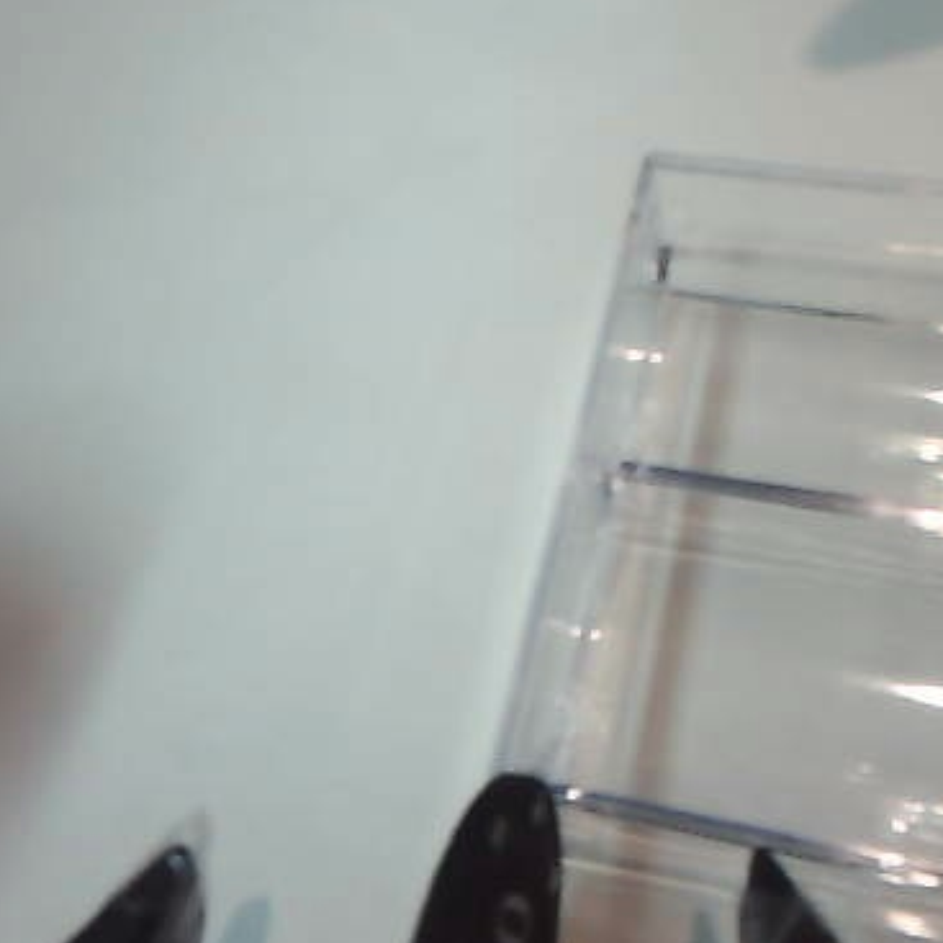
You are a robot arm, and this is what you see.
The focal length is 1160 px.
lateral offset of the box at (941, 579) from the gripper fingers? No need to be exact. Close to 6 centimetres to the right.
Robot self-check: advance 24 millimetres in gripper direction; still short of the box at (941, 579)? yep
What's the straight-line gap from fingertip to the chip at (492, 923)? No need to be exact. It's 1 centimetre.
